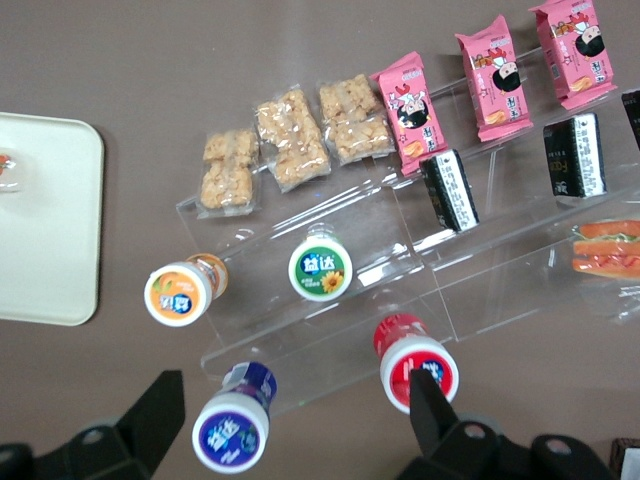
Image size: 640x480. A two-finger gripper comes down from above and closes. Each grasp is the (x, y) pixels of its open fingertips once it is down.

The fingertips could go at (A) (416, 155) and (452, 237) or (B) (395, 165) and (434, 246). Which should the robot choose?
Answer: A

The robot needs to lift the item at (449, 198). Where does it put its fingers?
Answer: [[418, 207], [474, 183]]

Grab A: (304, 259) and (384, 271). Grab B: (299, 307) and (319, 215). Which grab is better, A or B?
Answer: B

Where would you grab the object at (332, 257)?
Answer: [[281, 258], [361, 270]]

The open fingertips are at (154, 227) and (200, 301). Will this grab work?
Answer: No

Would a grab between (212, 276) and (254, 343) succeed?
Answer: No

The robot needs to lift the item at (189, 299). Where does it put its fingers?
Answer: [[166, 254], [209, 321]]

